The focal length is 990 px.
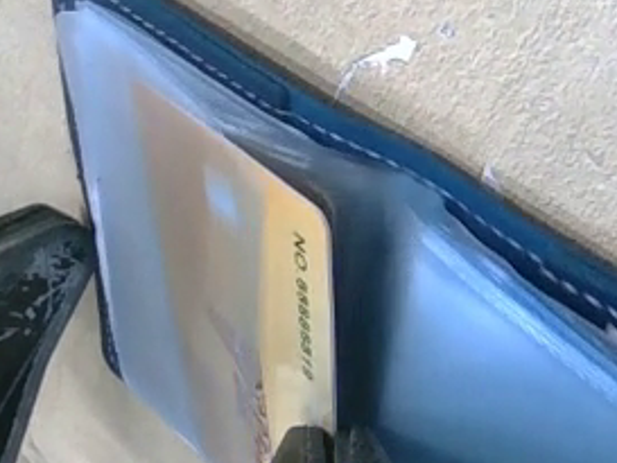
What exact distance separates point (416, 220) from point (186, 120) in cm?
4.3

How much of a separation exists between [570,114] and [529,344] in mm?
27

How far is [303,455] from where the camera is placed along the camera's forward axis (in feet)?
0.404

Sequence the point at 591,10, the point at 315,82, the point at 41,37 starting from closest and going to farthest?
the point at 591,10
the point at 315,82
the point at 41,37

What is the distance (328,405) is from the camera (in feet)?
0.467

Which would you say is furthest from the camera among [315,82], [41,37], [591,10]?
[41,37]

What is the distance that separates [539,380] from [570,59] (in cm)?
3.7

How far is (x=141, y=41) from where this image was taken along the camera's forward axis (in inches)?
6.16

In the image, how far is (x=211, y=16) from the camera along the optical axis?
6.02 inches

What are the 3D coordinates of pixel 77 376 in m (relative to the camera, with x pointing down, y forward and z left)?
(0.039, 0.260, 0.061)

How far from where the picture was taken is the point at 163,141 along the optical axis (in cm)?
15.7

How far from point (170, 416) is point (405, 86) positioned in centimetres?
10.2

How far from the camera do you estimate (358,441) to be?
0.129 metres

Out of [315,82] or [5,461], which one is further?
[5,461]

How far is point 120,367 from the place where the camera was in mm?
216

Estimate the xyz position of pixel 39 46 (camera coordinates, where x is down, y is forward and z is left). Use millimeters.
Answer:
(-35, 197, 52)

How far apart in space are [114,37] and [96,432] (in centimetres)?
14.1

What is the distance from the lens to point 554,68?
110 mm

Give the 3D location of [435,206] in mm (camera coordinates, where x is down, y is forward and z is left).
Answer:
(-3, 126, -16)

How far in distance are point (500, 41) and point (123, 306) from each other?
0.110 meters

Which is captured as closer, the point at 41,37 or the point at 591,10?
the point at 591,10

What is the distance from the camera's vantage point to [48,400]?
0.943ft
